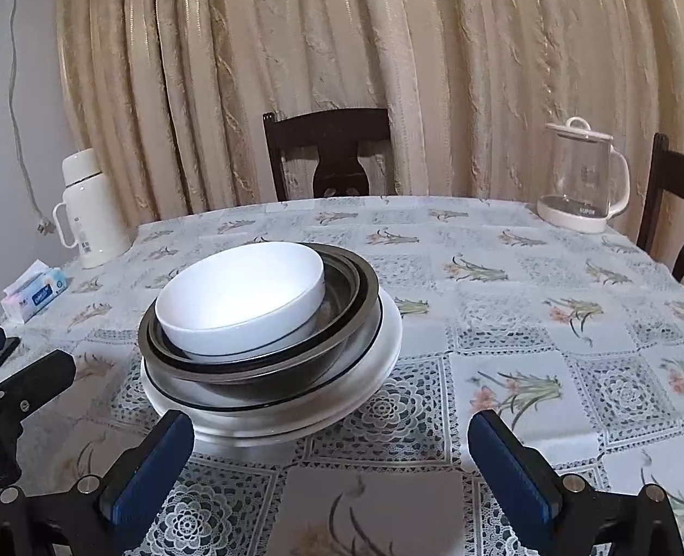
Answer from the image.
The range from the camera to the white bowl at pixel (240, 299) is 247 millimetres.
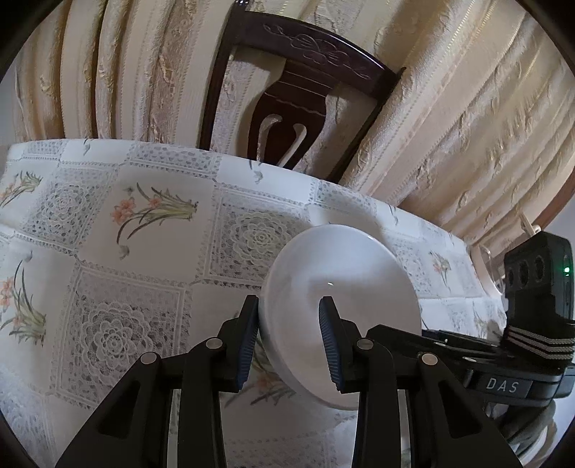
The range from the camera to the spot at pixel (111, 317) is 105 millimetres.
